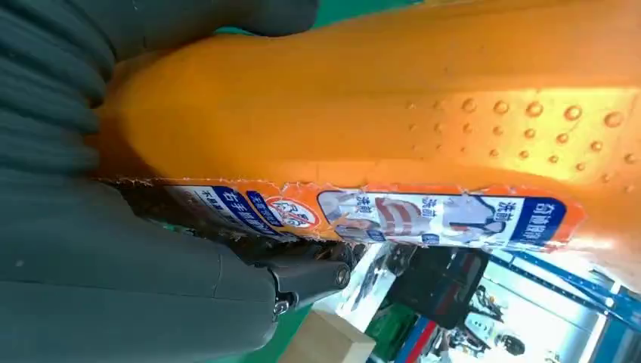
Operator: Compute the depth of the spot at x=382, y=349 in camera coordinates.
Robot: Depth: 2053 millimetres.
